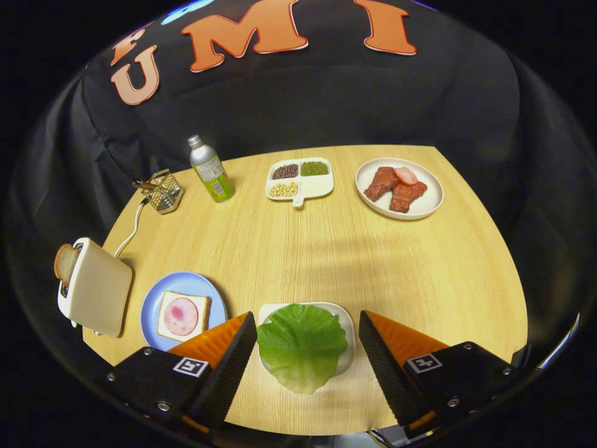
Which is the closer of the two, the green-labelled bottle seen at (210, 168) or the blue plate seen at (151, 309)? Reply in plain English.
The blue plate is nearer the lens.
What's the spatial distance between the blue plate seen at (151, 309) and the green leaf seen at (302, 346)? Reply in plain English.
Around 12 inches, point to point.
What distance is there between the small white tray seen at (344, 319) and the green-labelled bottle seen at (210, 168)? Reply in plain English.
I'd say 17 inches.
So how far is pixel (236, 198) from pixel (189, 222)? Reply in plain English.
The distance is about 6 inches.
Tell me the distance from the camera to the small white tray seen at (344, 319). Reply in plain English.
It's 11 inches away.
